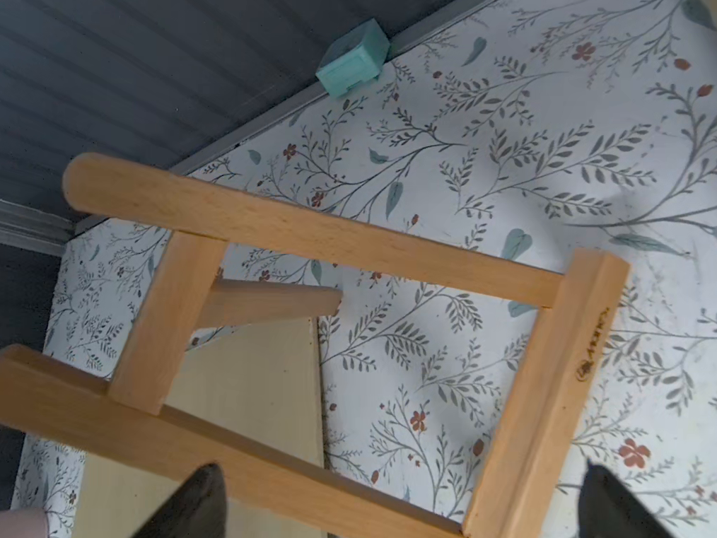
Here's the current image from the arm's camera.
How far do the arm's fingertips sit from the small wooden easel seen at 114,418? I estimate 4.8 inches.
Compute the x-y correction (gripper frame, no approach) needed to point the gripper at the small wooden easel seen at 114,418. It's 4.0 inches to the left and 1.6 inches down.
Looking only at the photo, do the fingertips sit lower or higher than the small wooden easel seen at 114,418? The fingertips are lower in the photo.
